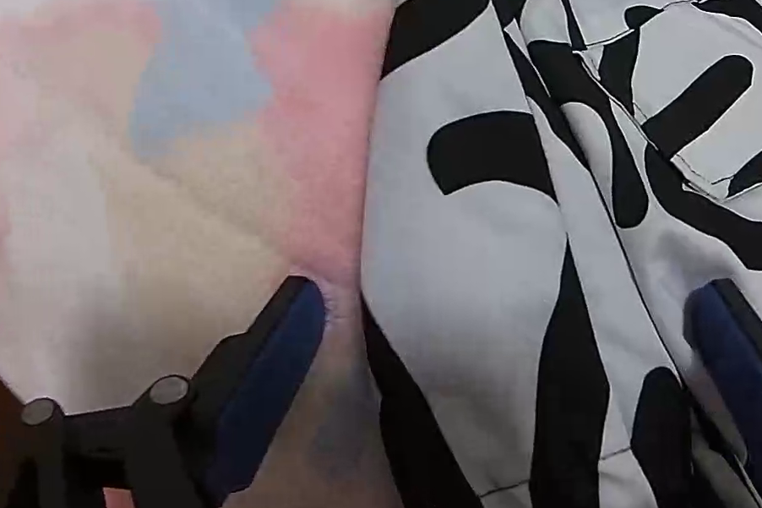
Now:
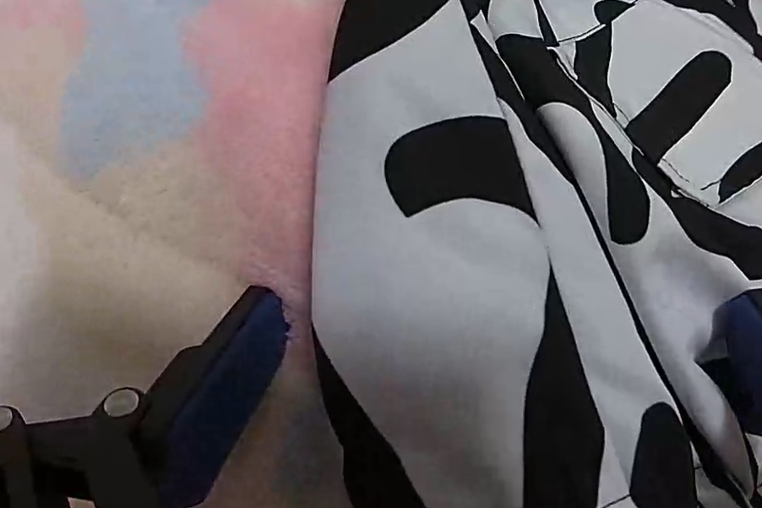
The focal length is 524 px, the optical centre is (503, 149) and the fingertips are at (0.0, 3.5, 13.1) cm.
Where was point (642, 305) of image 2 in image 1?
[645, 282]
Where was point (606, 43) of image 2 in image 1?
[633, 47]
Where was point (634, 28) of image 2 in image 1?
[660, 33]
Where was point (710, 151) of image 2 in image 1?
[725, 149]
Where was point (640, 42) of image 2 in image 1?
[666, 47]
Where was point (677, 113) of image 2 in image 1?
[694, 113]
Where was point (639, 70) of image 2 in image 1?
[662, 73]
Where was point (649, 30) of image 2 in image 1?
[675, 35]
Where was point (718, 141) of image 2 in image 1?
[733, 140]
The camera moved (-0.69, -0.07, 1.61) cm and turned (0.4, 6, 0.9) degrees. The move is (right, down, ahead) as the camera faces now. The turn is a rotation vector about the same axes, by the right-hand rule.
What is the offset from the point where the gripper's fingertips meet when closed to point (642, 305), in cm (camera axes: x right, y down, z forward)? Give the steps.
Same point in image 1: (645, 282)
Lens distortion: small
Without the rotation = (645, 282) rotated by (-0.4, -6, -0.9) degrees = (590, 281)
Disparity in x = 590 - 642 = -52 px
Pixels from centre = 590 - 503 = 87 px
Depth = (focal length · move right - pixels from centre · move ahead) / disparity = (524 · (-0.69) - 87 · 1.61) / (-52) = (-361.56 - 140.07) / (-52) = -501.63 / (-52) = 9.6 cm
Right of the camera ≈ 2.7 cm
Down from the camera ≈ 3.1 cm
From the fingertips = (right, down, depth) - fingertips = (2.7, 3.1, 9.6) - (0.0, 3.5, 13.1) = (2.7, -0.4, -3.5) cm
Would the fingertips close on that exact spot? maybe
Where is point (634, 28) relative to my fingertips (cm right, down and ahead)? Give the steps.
Same point in image 1: (660, 33)
Lens distortion: too large to triangulate
Depth ≈ 17.1 cm
Right of the camera ≈ 4.4 cm
Down from the camera ≈ -4.1 cm
From the fingertips = (right, down, depth) - fingertips = (4.4, -4.1, 17.1) - (0.0, 3.5, 13.1) = (4.4, -7.6, 4.0) cm
Would the fingertips close on that exact spot? no
